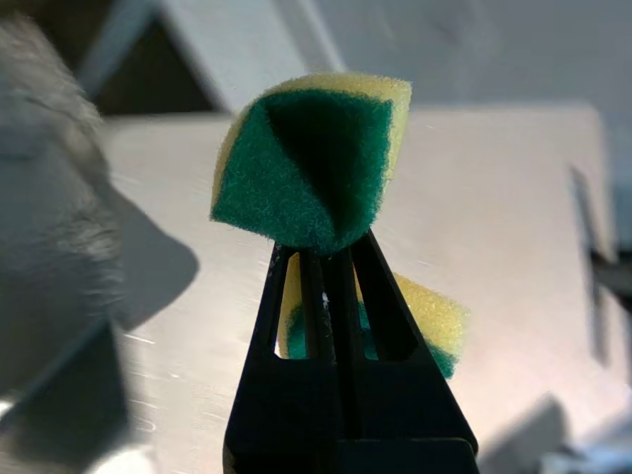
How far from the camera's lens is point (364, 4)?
534mm

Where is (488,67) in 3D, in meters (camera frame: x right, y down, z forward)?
(0.192, -0.190, 0.528)

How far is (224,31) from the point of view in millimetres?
524

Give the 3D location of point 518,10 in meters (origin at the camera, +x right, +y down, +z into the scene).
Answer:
(0.206, -0.231, 0.481)

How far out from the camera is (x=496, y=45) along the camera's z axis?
1.676 ft

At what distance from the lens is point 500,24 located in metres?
0.49

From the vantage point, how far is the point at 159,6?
1.533ft

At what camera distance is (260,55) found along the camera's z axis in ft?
1.86

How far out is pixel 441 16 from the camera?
1.681 ft

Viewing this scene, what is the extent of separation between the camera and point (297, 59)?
593 mm

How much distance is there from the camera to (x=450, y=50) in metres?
0.53
